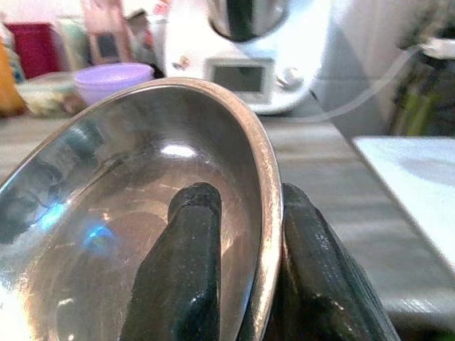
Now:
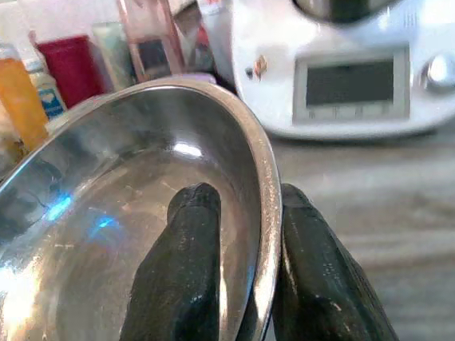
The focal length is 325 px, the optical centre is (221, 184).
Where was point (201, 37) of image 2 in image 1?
[147, 38]
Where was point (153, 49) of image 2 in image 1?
[108, 42]
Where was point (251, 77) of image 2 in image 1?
[177, 68]
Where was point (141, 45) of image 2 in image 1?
[98, 38]
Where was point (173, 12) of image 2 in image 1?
[127, 16]
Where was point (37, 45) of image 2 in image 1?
[6, 25]
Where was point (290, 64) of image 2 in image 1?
[204, 63]
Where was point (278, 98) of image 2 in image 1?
hidden
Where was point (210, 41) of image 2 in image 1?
[153, 43]
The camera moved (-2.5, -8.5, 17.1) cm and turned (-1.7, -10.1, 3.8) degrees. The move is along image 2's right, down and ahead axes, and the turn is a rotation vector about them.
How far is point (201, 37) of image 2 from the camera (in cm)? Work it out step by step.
In image 1: (147, 38)
Lens distortion: small
Without the rotation = (147, 38) rotated by (1.7, 10.1, -3.8) degrees = (195, 34)
Parallax in x = 195 - 201 = -6 px, too small to triangulate
Estimated depth ~ 54.0 cm
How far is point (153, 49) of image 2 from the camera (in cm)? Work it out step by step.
In image 1: (108, 42)
Lens distortion: small
Without the rotation = (108, 42) rotated by (1.7, 10.1, -3.8) degrees = (159, 43)
Parallax in x = 159 - 153 = 6 px, too small to triangulate
Estimated depth ~ 47.8 cm
